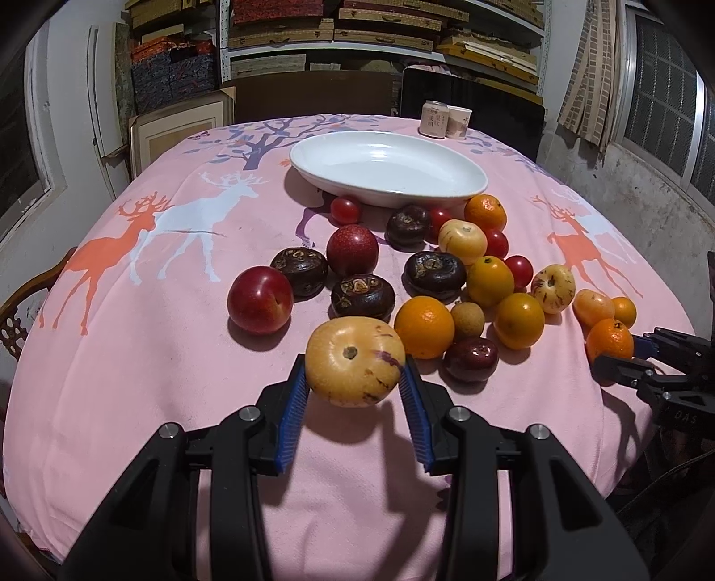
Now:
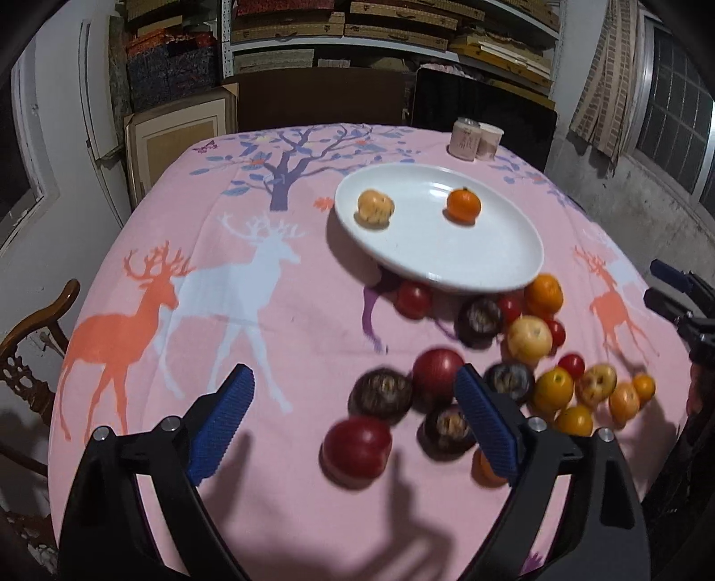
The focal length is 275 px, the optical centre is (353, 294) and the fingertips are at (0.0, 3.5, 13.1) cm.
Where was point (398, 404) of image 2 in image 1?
[307, 269]
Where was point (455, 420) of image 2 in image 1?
[361, 282]
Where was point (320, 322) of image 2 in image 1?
[261, 229]
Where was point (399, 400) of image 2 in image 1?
[308, 266]
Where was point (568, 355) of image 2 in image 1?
[512, 257]
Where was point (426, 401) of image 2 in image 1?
[337, 272]
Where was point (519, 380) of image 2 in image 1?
[444, 264]
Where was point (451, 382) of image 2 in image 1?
[361, 254]
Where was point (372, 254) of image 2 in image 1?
[312, 180]
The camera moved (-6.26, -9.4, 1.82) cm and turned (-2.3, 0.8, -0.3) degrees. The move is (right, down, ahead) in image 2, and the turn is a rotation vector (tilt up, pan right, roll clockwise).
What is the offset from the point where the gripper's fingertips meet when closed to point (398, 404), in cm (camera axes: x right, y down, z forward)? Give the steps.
Same point in image 1: (307, 269)
Lens distortion: small
Corrected for the turn = (307, 269) rotated by (2.3, -0.8, 0.3) degrees = (303, 257)
Disparity in y = 257 − 404 = -147 px
Pixels from centre = 257 − 294 = -37 px
Depth = (focal length × move down − pixels from centre × move ahead) ÷ disparity = (275 × (-9.4) − (-37) × 1.82) ÷ (-147) = (-2585 − (-67.34)) ÷ (-147) = -2517.66 ÷ (-147) = 17.1 cm
Right of the camera ≈ 3.0 cm
Down from the camera ≈ 7.3 cm
From the fingertips = (right, down, depth) − fingertips = (3.0, 7.3, 17.1) − (0.0, 3.5, 13.1) = (3.0, 3.8, 4.0) cm
Between the fingers? no
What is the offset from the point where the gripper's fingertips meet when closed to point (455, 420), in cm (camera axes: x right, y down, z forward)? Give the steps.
Same point in image 1: (361, 282)
Lens distortion: too large to triangulate
Depth by eye ≈ 15.3 cm
Right of the camera ≈ 6.5 cm
Down from the camera ≈ 8.0 cm
From the fingertips = (right, down, depth) − fingertips = (6.5, 8.0, 15.3) − (0.0, 3.5, 13.1) = (6.5, 4.5, 2.2) cm
Between the fingers? no
